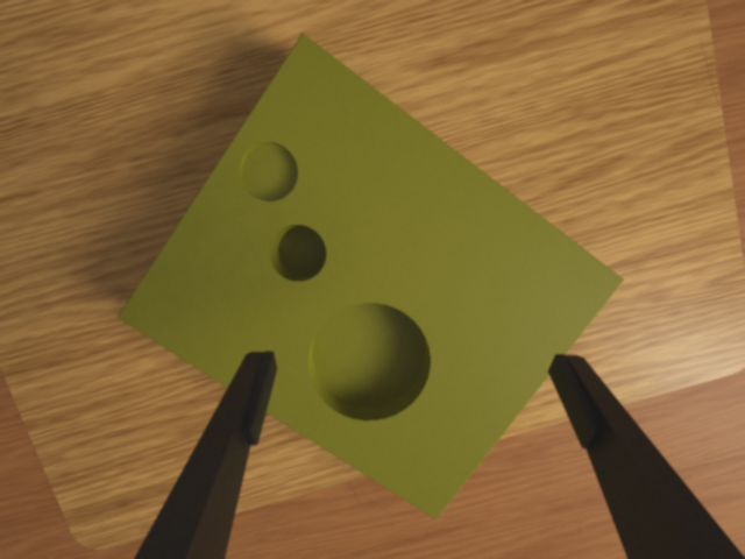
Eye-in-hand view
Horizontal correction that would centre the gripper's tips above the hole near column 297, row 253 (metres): 0.04
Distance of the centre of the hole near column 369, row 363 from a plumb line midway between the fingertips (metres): 0.02
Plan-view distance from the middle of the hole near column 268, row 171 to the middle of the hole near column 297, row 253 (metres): 0.03
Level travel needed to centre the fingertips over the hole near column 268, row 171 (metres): 0.07
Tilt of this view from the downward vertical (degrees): 8
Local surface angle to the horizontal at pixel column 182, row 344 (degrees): 0
